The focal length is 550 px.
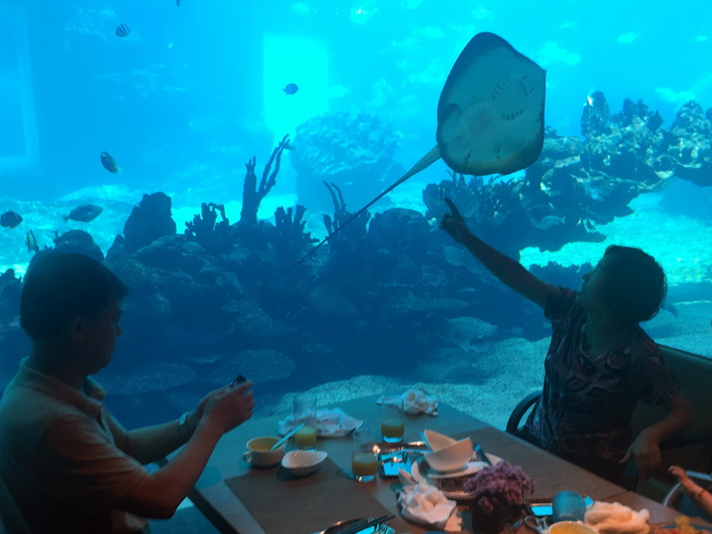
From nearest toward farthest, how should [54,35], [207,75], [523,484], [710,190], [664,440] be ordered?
[523,484] → [664,440] → [710,190] → [54,35] → [207,75]

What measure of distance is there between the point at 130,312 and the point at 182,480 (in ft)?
19.7

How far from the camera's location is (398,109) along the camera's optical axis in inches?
1778

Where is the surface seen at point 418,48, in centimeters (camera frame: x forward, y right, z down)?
(4909, 538, -1881)

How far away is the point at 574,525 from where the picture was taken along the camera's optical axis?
1.60 m

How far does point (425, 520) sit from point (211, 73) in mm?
50478

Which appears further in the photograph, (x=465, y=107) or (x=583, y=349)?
(x=465, y=107)

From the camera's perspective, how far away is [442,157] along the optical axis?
139 inches

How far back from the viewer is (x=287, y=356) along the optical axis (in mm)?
7896

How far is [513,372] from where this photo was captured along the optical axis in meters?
7.79

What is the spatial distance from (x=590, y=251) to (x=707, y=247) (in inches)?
143

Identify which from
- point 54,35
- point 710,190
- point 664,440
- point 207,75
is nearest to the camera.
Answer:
point 664,440

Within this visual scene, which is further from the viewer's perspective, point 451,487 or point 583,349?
point 583,349

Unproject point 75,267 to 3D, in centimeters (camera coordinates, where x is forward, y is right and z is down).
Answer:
(156, -80, 0)

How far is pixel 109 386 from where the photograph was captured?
672 cm

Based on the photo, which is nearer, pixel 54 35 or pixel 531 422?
pixel 531 422

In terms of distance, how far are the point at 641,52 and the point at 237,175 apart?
40414 mm

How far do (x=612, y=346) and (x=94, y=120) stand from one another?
40436mm

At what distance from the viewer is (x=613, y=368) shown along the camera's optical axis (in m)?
2.48

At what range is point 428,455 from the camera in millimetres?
1944

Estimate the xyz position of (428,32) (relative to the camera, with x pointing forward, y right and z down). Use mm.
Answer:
(50972, 6505, -20922)

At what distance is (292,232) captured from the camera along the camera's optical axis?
902 cm

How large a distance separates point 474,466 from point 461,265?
7709 mm
